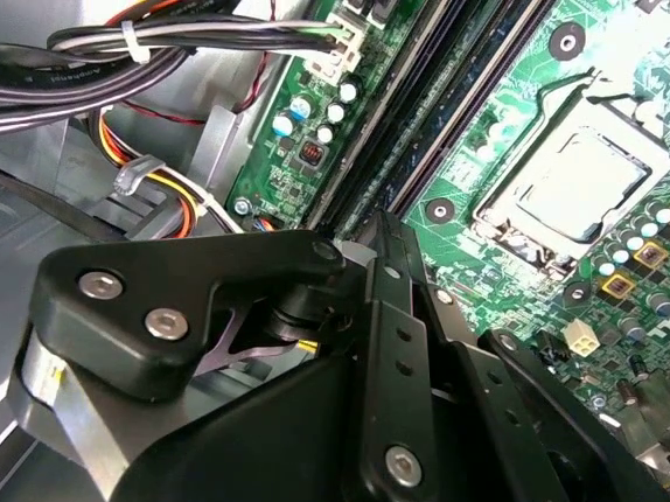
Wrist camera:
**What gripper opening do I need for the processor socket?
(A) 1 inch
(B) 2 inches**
(B) 2 inches

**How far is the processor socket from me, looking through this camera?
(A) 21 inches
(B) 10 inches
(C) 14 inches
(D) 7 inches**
(D) 7 inches

